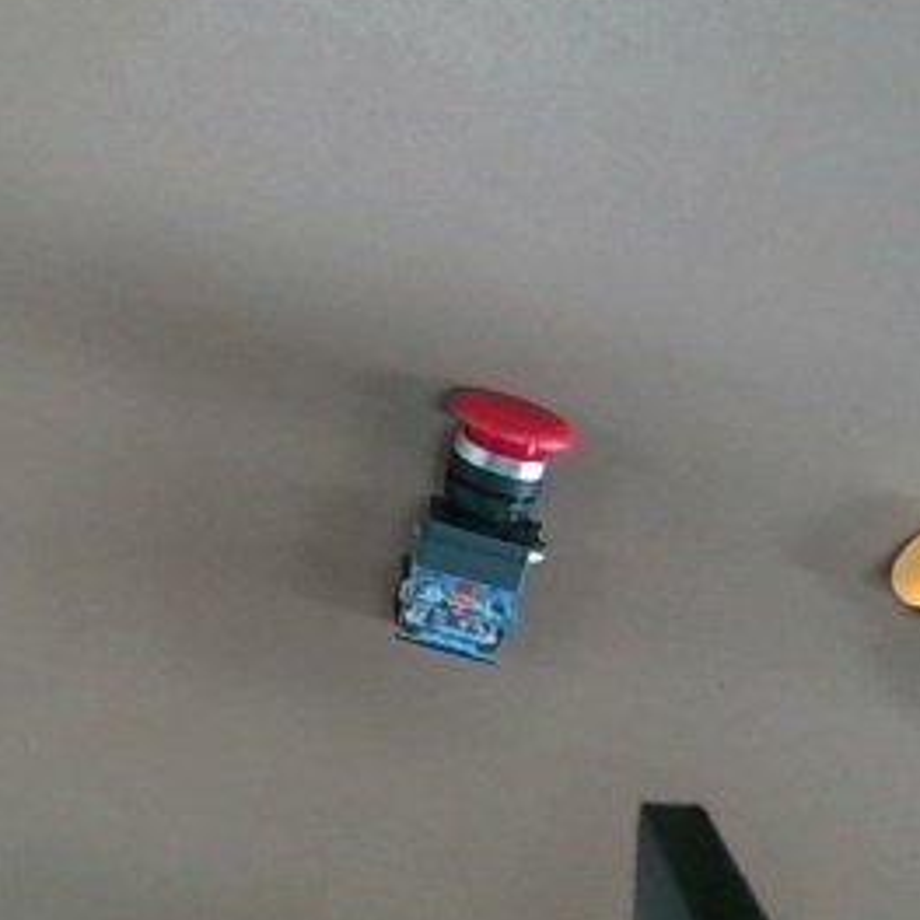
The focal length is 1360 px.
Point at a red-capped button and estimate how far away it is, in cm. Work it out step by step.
Position in the image: (508, 425)
Edges: (448, 406), (571, 447)
Span in pixels = √((571 - 448)² + (447 - 406)²) = 130 px
True span ≈ 3.8 cm
Distance = focal length × true span / span in pixels = 1360 × 3.8 / 130 = 39.8 cm
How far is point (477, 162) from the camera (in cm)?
41.9
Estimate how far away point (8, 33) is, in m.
0.418
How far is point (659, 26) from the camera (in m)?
0.410
